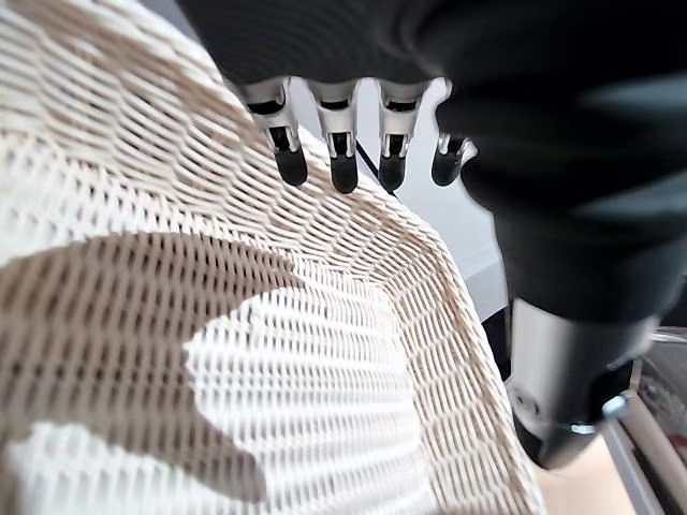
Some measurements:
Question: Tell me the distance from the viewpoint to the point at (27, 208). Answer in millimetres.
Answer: About 126 mm

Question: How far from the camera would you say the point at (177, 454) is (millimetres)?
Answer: About 128 mm

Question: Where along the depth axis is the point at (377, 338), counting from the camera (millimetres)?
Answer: About 251 mm

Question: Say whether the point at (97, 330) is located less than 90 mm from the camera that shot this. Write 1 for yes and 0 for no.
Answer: 0

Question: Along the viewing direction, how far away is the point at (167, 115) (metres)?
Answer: About 0.150 m

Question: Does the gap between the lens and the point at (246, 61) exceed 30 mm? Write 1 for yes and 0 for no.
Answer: 1

